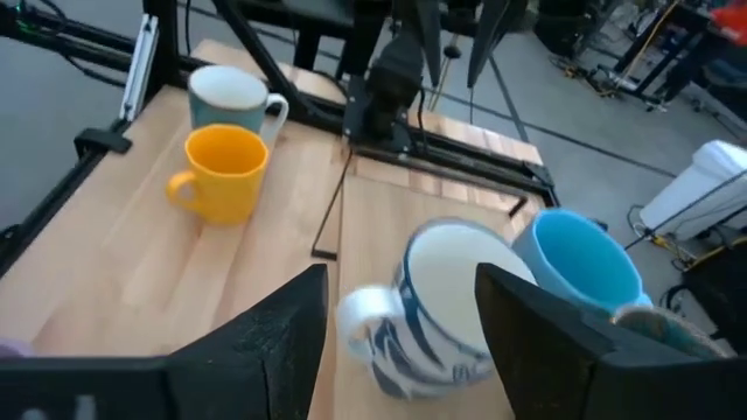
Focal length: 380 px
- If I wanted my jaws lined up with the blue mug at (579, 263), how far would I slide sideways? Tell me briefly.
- Probably 159 mm right.
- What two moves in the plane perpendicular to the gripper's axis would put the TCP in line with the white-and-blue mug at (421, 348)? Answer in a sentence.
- The in-plane displacement from the gripper axis to the white-and-blue mug at (421, 348) amounts to 15 mm right and 78 mm down.
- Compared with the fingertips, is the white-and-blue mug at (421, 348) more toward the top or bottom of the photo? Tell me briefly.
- The white-and-blue mug at (421, 348) is closer to the bottom edge than the fingertips.
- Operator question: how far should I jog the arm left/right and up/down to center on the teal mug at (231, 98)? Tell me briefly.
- 180 mm left and 24 mm up, then it's aligned.
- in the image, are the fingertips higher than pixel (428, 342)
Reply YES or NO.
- YES.
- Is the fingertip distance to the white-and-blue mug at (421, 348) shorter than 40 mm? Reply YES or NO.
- NO
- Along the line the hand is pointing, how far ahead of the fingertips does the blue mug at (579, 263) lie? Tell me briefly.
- Still 179 mm.
